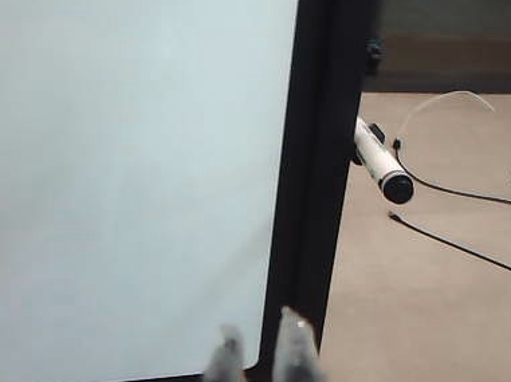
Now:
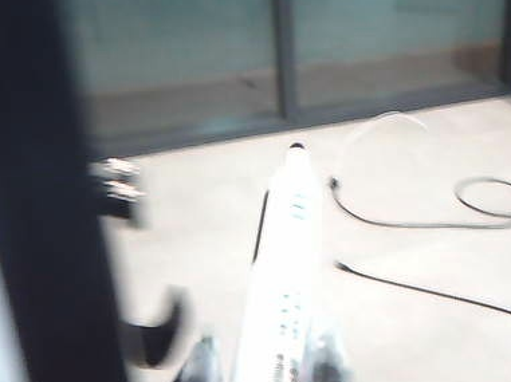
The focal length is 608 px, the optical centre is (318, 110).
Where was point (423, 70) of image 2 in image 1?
[500, 54]
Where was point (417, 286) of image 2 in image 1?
[461, 245]
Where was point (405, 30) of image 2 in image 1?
[490, 12]
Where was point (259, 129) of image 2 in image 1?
hidden
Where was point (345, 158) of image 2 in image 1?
[410, 124]
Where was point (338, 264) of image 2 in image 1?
[391, 214]
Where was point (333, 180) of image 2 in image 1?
[396, 141]
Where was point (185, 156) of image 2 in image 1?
hidden
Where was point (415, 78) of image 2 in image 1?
[490, 61]
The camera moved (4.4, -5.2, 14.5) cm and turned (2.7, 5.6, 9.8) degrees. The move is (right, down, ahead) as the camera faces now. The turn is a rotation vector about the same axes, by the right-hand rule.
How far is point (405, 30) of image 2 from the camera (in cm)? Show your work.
In image 1: (490, 12)
Lens distortion: small
Corrected for the turn = (490, 12) rotated by (-2.7, -5.6, -9.8) degrees = (411, 21)
Shift in y = 21 - 30 = -9 px, too small to triangulate
Depth by eye ≈ 247.3 cm
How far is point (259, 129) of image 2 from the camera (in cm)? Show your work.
In image 1: hidden, so can't triangulate
Depth by eye ≈ 236.1 cm
